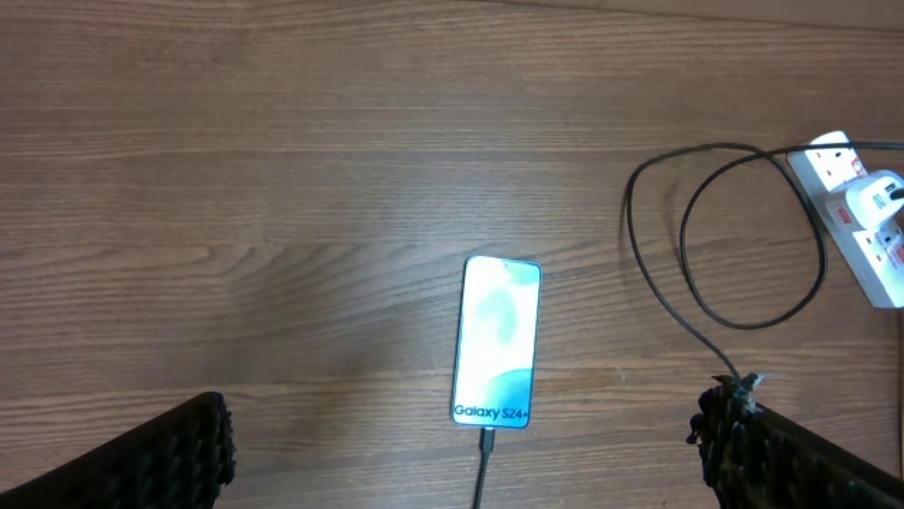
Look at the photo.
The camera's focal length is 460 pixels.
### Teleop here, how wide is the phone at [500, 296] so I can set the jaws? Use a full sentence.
To grasp the phone at [500, 296], the gripper must open about 0.075m.

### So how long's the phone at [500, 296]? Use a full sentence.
At its longest, the phone at [500, 296] measures roughly 0.157m.

